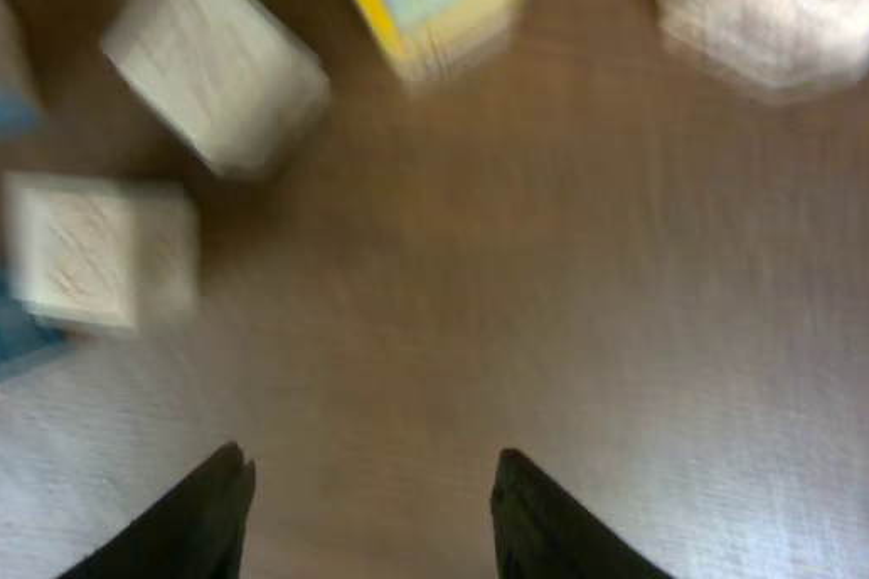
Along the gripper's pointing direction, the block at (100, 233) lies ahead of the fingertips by 4 centimetres.
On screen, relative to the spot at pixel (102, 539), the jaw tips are higher.
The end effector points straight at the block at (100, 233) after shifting 6 centimetres left and 3 centimetres up.
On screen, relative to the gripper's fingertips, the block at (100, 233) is higher.
